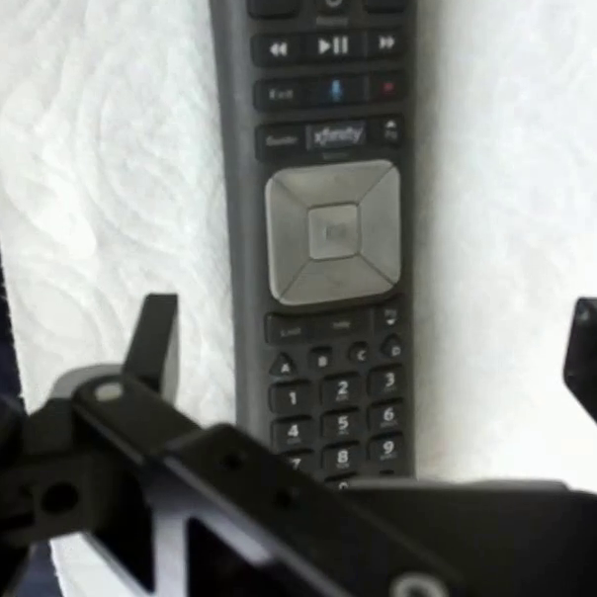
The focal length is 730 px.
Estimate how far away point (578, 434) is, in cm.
20.7
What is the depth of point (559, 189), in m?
0.19
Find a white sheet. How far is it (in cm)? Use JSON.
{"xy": [546, 133], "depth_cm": 18.3}
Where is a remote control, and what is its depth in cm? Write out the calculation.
Pixel: (328, 232)
Opposite edges: (227, 186), (412, 186)
Span in the image = 412 − 227 = 185 px
Real span ≈ 4.5 cm
Distance = focal length × real span ÷ span in the image = 730 × 4.5 ÷ 185 = 17.8 cm
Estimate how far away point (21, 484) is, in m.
0.11
